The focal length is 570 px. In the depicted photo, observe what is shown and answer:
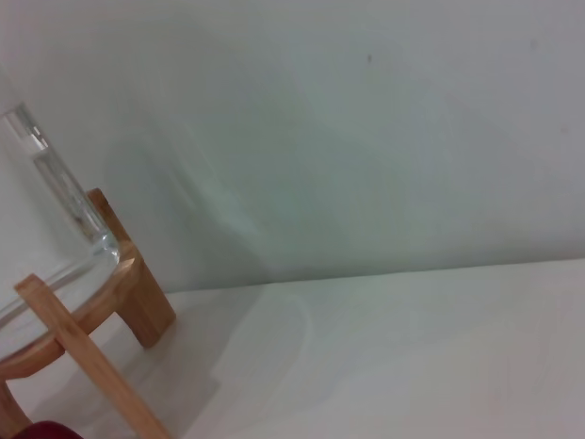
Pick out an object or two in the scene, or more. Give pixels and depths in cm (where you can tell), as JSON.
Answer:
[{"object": "back wall", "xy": [365, 115], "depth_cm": 39.0}, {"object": "clear glass jar", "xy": [44, 215]}, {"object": "wooden stand", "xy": [91, 336]}]

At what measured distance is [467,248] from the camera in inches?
16.29

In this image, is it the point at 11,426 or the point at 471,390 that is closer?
the point at 471,390

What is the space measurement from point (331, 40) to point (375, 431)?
0.788 feet

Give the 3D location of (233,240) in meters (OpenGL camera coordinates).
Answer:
(-0.054, -0.019, -0.516)

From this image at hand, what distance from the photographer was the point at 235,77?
1.364 feet

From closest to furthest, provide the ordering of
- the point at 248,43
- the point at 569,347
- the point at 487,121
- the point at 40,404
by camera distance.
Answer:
1. the point at 569,347
2. the point at 487,121
3. the point at 248,43
4. the point at 40,404

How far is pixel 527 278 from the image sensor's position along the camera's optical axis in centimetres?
37.2

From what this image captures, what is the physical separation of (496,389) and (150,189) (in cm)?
34.5

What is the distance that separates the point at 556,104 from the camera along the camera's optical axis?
33.5cm

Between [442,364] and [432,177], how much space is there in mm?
128

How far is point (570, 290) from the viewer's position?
34.6 centimetres

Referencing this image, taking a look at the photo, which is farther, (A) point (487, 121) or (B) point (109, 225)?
(B) point (109, 225)

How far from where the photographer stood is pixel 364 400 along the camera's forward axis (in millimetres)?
341

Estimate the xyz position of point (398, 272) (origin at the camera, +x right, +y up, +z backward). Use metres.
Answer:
(0.084, -0.042, -0.453)

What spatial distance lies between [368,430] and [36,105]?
0.41m

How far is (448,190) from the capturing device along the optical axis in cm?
39.5

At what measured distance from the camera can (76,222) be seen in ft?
1.29
